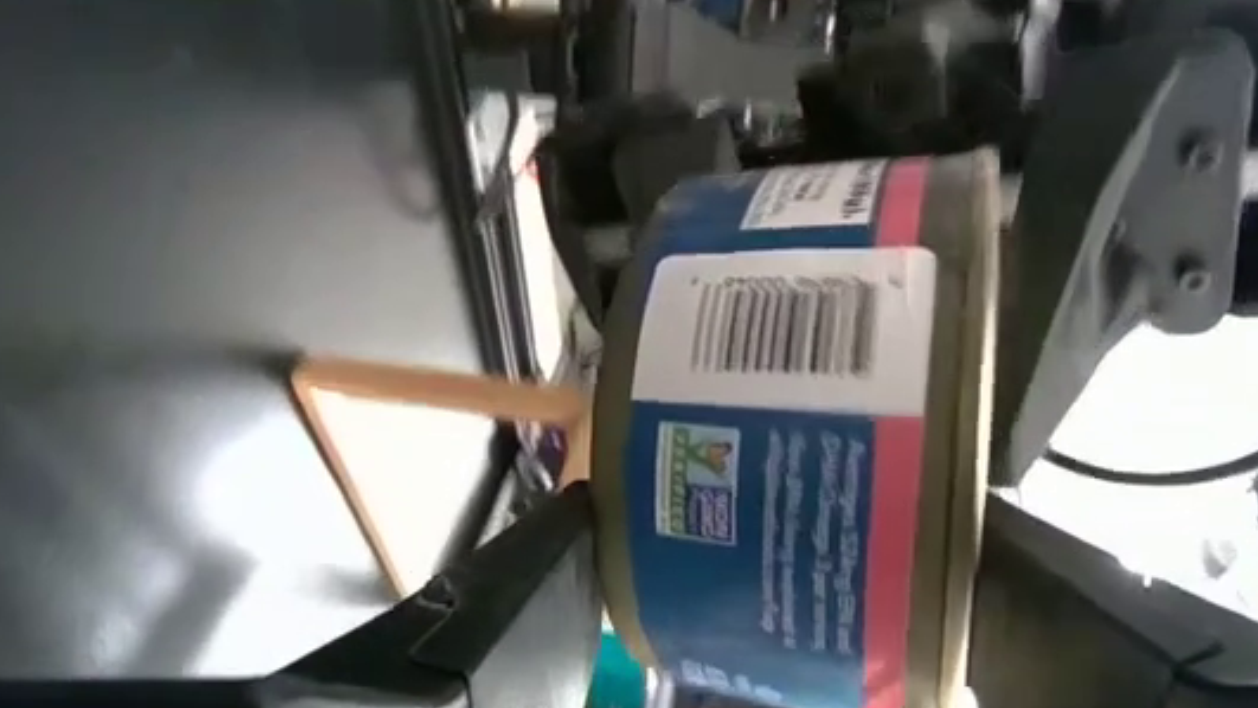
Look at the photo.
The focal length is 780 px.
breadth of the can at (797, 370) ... 4.6 centimetres
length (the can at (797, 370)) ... 7.1 centimetres
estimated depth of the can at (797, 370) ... 8.9 centimetres
